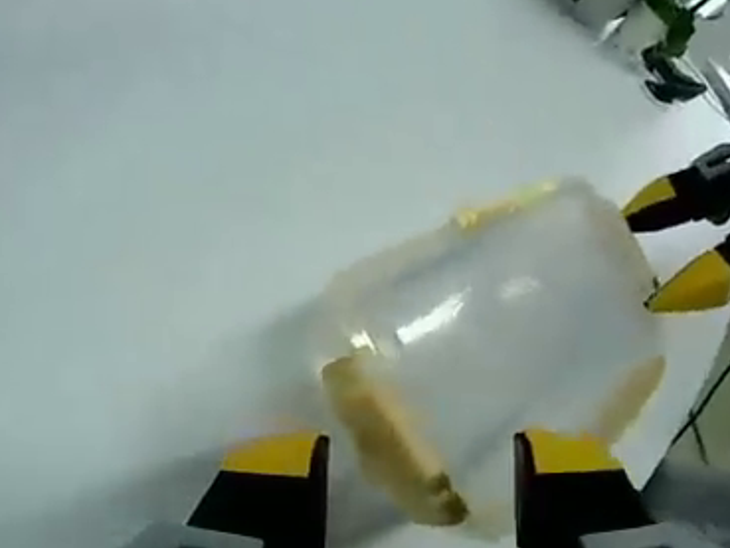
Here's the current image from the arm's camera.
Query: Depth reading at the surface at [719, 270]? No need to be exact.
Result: 15 centimeters
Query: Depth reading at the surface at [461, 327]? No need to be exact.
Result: 17 centimeters
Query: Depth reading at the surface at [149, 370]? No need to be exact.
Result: 15 centimeters
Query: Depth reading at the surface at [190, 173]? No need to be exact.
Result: 19 centimeters
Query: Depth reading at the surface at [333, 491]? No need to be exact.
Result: 16 centimeters
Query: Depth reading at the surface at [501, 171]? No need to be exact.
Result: 27 centimeters
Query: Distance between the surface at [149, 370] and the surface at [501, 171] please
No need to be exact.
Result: 25 centimeters
